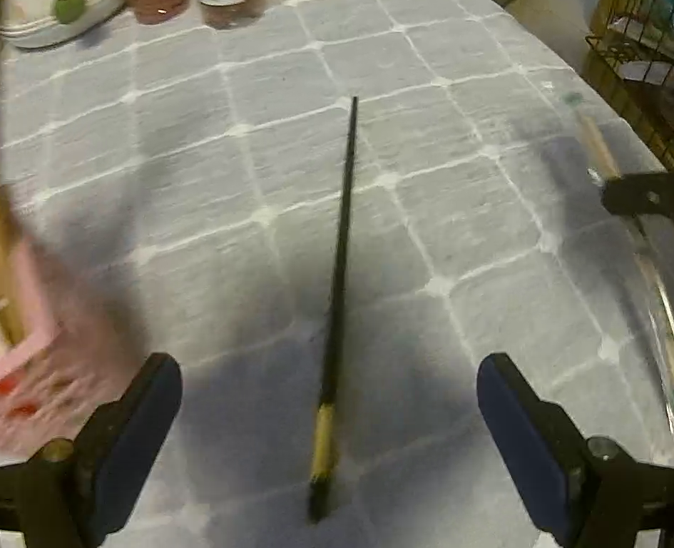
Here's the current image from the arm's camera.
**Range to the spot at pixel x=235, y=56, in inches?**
11.8 inches

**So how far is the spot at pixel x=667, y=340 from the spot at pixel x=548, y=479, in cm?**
16.0 centimetres

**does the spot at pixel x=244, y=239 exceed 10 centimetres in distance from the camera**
yes

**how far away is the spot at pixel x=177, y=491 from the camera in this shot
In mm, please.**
173 millimetres

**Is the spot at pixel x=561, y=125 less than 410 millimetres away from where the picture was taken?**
yes

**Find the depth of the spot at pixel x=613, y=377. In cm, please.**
18.8 centimetres

